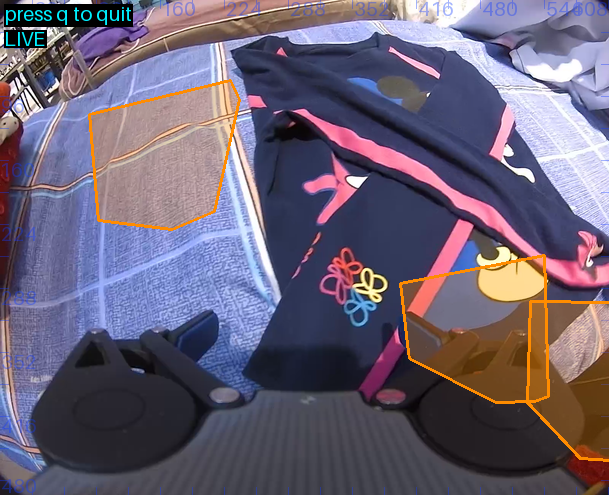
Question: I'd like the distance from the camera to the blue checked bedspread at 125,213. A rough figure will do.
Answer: 249 millimetres or so.

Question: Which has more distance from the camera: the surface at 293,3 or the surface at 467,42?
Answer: It's the surface at 293,3.

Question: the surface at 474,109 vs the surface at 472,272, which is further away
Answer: The surface at 474,109.

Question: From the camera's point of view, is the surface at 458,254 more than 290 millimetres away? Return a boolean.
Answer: false

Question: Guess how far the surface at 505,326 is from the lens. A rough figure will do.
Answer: That's 178 millimetres.

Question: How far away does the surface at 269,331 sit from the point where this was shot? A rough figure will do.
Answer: It's roughly 188 millimetres from the lens.

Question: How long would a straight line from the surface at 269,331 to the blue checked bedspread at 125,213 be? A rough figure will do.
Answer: roughly 197 millimetres

